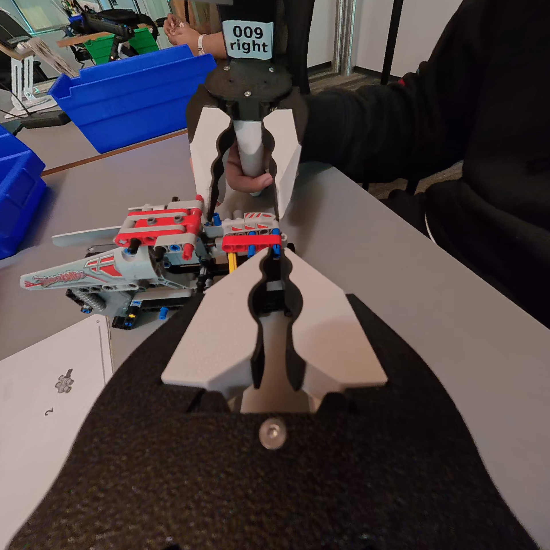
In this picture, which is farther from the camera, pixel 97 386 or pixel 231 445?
pixel 97 386

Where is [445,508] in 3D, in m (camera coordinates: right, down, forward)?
(0.030, 0.041, 0.040)

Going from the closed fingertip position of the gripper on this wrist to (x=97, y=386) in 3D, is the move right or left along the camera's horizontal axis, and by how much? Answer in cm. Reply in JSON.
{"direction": "left", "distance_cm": 13.3}

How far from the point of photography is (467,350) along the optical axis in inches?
6.20

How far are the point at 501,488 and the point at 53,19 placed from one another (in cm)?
834.9

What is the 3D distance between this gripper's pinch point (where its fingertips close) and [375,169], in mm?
273

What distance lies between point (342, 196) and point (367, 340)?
0.240m

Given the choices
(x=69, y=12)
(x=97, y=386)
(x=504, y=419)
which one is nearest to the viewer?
(x=504, y=419)

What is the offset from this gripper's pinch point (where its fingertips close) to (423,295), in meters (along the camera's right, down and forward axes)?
(0.121, 0.031, 0.034)

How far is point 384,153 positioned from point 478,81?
0.106 metres

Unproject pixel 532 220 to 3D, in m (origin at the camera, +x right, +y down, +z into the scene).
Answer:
(0.220, -0.047, 0.198)

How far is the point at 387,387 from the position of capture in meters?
0.063

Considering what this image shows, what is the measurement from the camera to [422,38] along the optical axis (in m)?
2.181

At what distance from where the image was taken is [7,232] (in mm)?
271

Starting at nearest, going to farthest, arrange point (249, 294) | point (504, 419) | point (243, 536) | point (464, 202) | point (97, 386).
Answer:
point (243, 536)
point (249, 294)
point (504, 419)
point (97, 386)
point (464, 202)

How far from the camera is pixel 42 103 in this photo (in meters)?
0.784

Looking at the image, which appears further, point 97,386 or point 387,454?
point 97,386

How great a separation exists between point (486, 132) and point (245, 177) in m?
0.250

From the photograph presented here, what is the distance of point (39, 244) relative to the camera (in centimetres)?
29.7

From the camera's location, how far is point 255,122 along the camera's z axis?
21.3 centimetres

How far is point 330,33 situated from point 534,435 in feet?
14.408

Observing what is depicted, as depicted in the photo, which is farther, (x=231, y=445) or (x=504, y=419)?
(x=504, y=419)

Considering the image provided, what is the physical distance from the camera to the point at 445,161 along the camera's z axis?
0.339 meters

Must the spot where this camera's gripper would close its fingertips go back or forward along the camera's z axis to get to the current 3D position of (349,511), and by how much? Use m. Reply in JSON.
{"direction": "back", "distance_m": 0.113}

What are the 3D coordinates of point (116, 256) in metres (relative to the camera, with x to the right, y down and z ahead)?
(-0.093, -0.011, 0.135)

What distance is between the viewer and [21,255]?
287 millimetres

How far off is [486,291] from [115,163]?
561mm
